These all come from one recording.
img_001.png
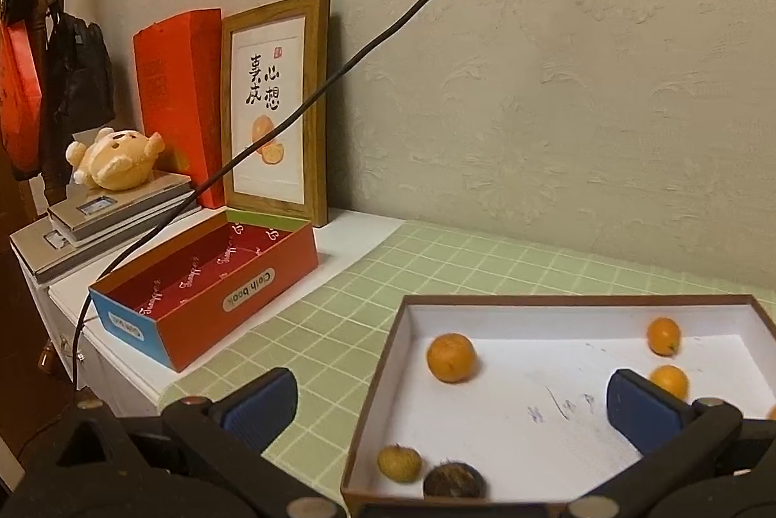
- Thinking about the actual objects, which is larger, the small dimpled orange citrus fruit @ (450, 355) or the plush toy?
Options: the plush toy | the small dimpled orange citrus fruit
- the plush toy
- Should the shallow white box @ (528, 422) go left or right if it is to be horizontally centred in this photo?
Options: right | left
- left
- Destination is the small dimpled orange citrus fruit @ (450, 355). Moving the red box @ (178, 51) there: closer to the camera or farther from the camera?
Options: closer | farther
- closer
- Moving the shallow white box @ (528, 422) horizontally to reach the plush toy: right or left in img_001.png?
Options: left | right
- left
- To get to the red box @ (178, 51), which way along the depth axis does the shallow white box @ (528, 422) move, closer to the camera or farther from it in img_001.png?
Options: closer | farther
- farther
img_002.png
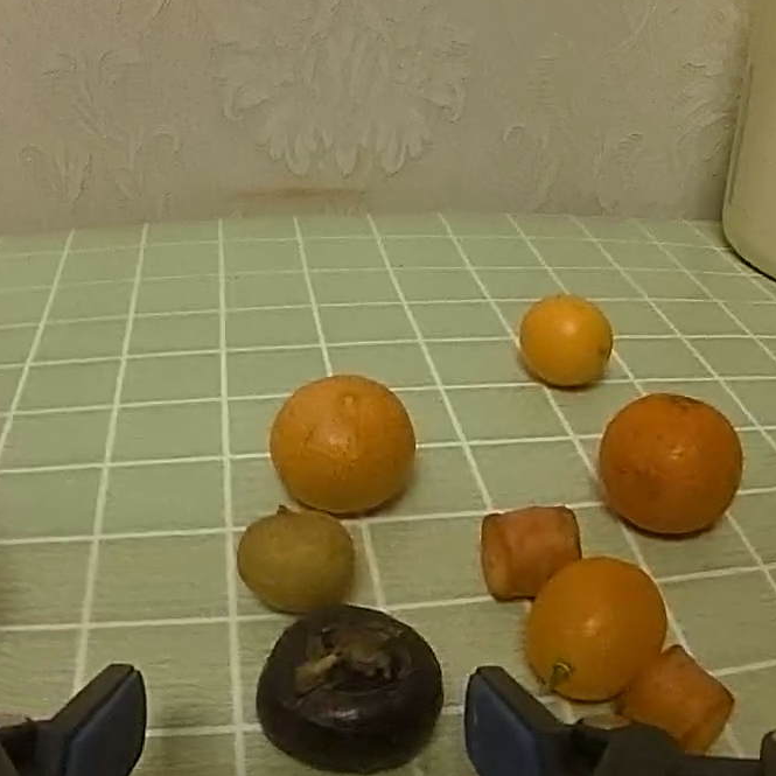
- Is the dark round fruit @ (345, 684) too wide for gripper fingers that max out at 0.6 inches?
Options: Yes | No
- Yes
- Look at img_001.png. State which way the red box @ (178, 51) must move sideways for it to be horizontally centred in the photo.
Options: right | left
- right
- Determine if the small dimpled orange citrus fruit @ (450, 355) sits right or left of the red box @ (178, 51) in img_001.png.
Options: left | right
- right
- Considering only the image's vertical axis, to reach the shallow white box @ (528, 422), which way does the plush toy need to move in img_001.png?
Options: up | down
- down
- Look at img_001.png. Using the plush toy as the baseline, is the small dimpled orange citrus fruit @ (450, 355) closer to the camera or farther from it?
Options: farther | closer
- closer
